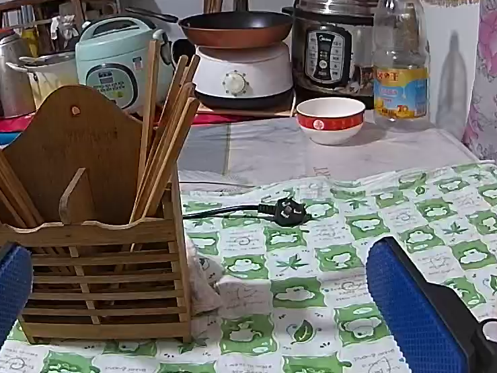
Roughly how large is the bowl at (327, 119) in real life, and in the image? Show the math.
True size ≈ 11.1 cm
Edge pixels: (297, 120), (363, 120)
Size in the image = 363 − 297 = 66 px
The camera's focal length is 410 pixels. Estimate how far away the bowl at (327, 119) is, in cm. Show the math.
Depth = focal length × true size / size in the image = 410 × 11.1 / 66 = 69.0 cm
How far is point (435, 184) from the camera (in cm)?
47.4
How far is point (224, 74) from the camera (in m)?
0.85
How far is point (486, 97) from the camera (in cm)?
56.3
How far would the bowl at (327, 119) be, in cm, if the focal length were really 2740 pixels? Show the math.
Depth = focal length × true size / size in the image = 2740 × 11.1 / 66 = 460.8 cm
